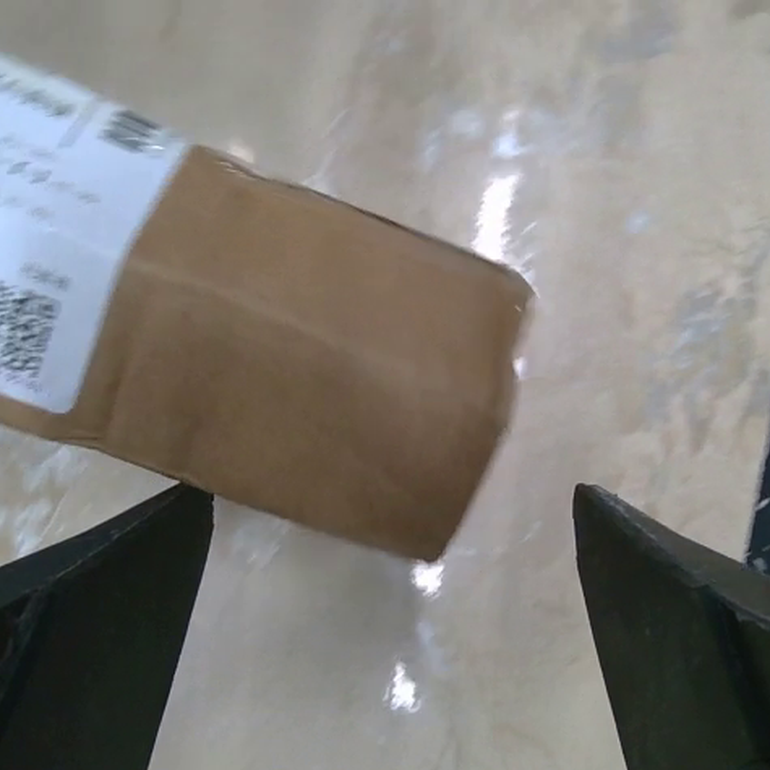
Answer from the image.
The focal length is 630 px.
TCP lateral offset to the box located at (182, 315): left: 36 mm
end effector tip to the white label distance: 95 mm
